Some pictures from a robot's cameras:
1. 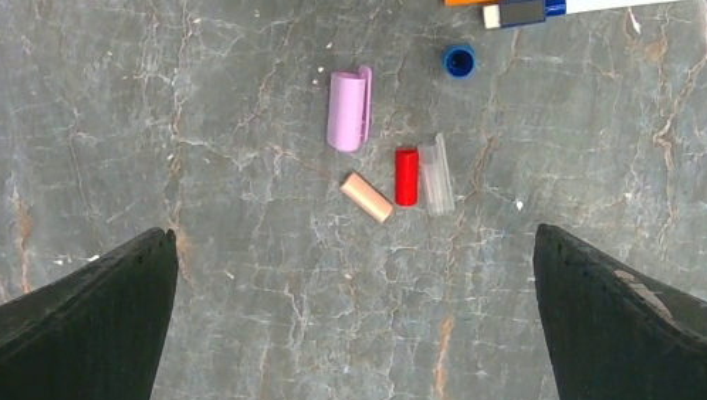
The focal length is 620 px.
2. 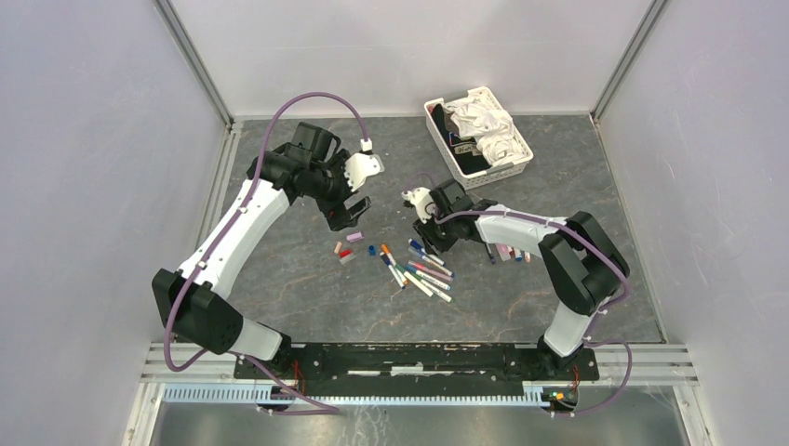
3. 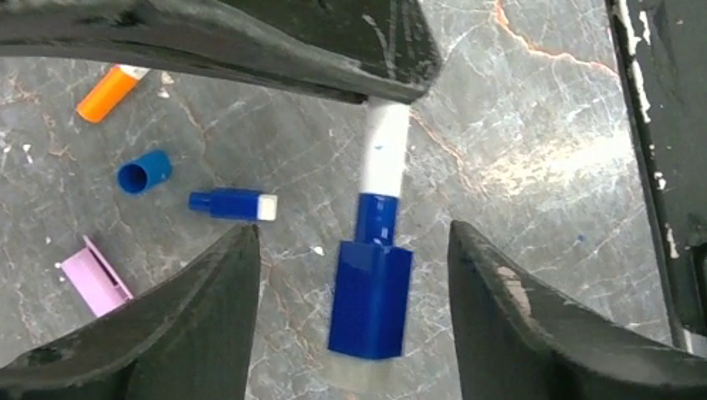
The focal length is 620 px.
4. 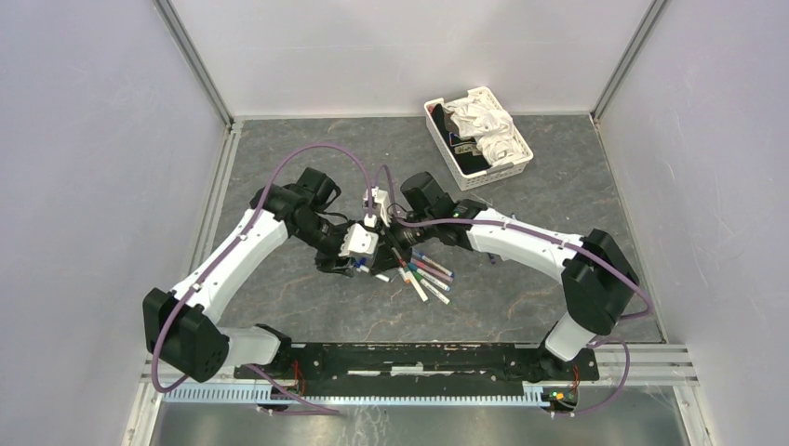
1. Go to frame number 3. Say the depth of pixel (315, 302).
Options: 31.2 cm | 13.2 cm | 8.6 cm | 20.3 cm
31.2 cm
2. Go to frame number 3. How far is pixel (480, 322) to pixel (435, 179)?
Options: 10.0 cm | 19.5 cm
19.5 cm
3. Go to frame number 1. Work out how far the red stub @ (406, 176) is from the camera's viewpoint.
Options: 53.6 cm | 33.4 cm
33.4 cm
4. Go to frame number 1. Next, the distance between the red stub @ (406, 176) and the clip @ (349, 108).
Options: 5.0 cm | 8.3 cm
5.0 cm
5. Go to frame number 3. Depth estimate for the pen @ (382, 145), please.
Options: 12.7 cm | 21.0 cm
12.7 cm
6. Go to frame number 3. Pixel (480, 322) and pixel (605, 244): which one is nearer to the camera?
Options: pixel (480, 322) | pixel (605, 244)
pixel (480, 322)
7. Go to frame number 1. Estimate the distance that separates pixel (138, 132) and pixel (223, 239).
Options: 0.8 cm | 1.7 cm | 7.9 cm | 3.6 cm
7.9 cm
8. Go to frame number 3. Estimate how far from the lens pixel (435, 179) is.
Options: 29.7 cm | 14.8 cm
29.7 cm
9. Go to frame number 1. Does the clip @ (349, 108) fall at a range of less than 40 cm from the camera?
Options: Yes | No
Yes
